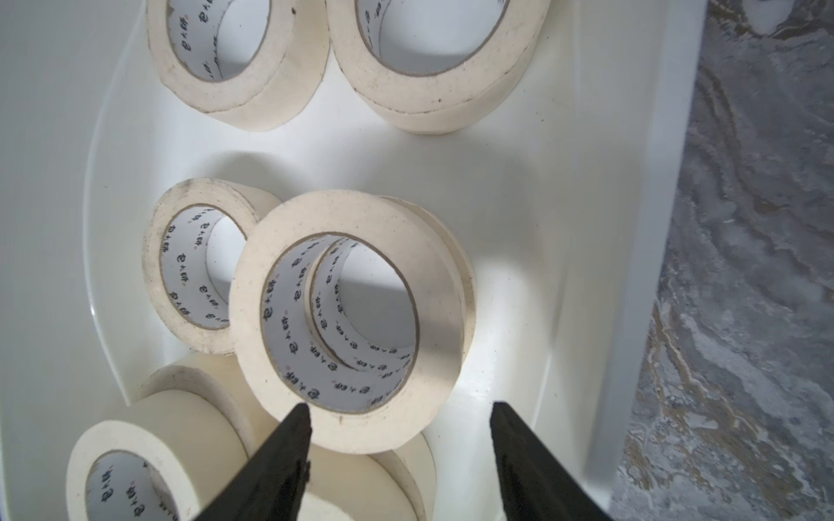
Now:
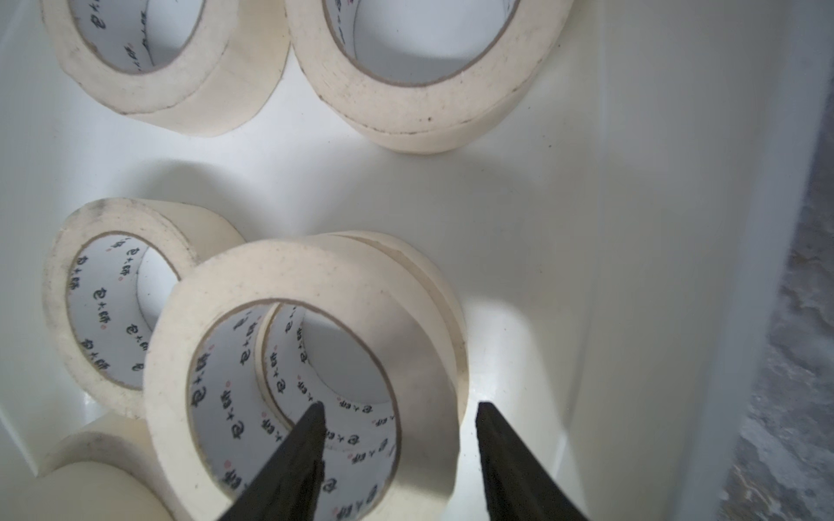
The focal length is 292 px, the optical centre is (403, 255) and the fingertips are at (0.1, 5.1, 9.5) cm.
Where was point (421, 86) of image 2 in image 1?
[432, 75]
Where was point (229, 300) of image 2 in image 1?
[292, 235]
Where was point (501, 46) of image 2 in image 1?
[494, 39]
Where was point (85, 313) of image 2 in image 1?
[171, 272]
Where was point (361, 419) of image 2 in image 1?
[388, 356]
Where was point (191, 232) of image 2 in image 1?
[255, 203]
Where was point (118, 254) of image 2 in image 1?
[195, 227]
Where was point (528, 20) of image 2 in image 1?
[515, 18]
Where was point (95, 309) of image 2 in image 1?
[178, 270]
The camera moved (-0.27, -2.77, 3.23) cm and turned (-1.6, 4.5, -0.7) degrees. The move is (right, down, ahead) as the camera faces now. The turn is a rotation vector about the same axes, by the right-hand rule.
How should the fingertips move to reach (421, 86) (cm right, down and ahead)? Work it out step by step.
Same point in image 1: (432, 75)
Lens distortion: small, but non-square pixels can throw off triangulation
Estimated depth ≈ 11.7 cm
Right of the camera ≈ 0.7 cm
Down from the camera ≈ -6.3 cm
Offset = (right, down, depth) - fingertips = (0.7, -6.3, 11.7) - (0.1, 5.1, 9.5) = (0.6, -11.4, 2.2) cm
Between the fingers? no
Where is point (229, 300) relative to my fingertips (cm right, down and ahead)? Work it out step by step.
Same point in image 1: (292, 235)
Lens distortion: small
With the camera's turn undone = (292, 235) rotated by (1.6, -4.5, 0.7) degrees = (265, 224)
Disparity in y = 224 - 300 = -76 px
Pixels from centre = 224 - 255 = -31 px
Depth = (focal length * move down - pixels from centre * move ahead) / disparity = (292 * (-2.77) - (-31) * 3.23) / (-76) = (-808.84 - (-100.13)) / (-76) = -708.71 / (-76) = 9.3 cm
Right of the camera = (x - centre x) * depth / focal length = (229 - 403) * 9.3 / 292 = -5.5 cm
Down from the camera = (y - centre y) * depth / focal length = (300 - 255) * 9.3 / 292 = 1.4 cm
Offset = (right, down, depth) - fingertips = (-5.5, 1.4, 9.3) - (0.1, 5.1, 9.5) = (-5.6, -3.7, -0.2) cm
Between the fingers? no
